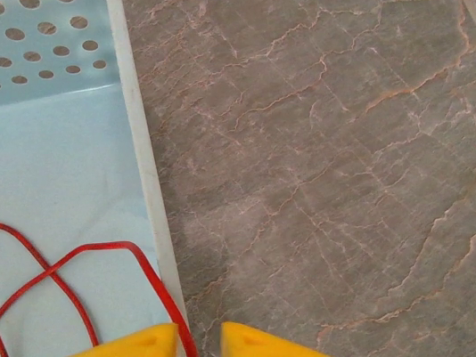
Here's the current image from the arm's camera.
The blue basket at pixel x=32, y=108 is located 18 centimeters from the end effector's fingertips.
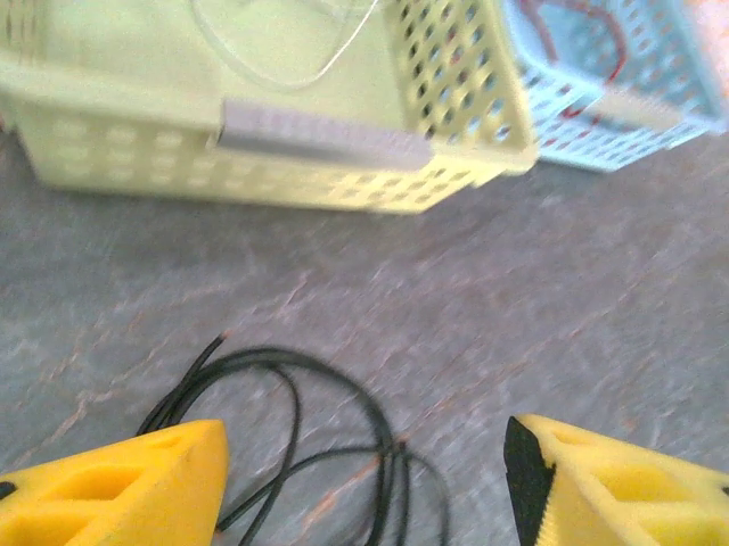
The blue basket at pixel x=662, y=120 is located 29 centimeters from the end effector's fingertips.
